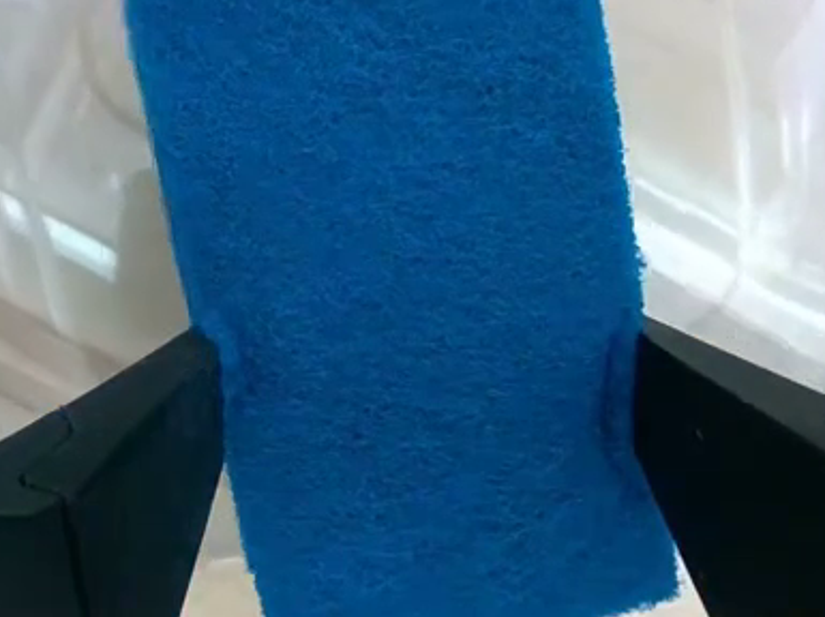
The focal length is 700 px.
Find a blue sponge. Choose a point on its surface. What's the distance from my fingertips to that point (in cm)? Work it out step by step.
Where the fingertips would meet: at (441, 352), depth: about 10.9 cm
Blue sponge: at (410, 241), depth: about 9.2 cm
Ahead = object depth - fingertip depth = 9.2 - 10.9 = -1.7 cm
Right of the fingertips: about -0.6 cm
Down from the fingertips: about -1.8 cm
Total distance = sqrt(ahead^2 + right^2 + down^2) = sqrt((-1.7)^2 + (-0.6)^2 + (-1.8)^2) = 2.5 cm
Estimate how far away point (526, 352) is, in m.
0.10
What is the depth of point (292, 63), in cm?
9.0
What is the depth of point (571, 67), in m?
0.09
